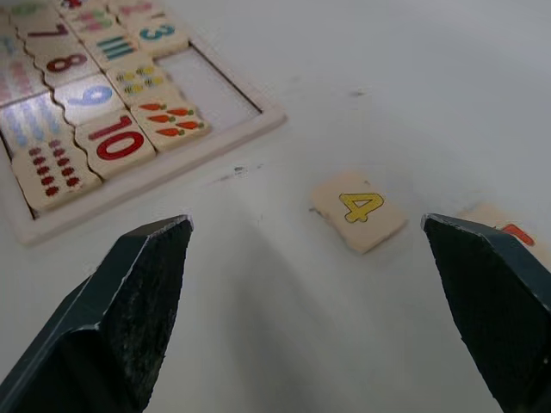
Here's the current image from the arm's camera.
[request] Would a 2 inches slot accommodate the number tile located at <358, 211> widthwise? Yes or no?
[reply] Yes.
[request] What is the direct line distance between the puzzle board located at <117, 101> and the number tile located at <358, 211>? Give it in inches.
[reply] Roughly 5.2 inches in a straight line.
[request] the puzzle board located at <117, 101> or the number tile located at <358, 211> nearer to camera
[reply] The closer one is the number tile.
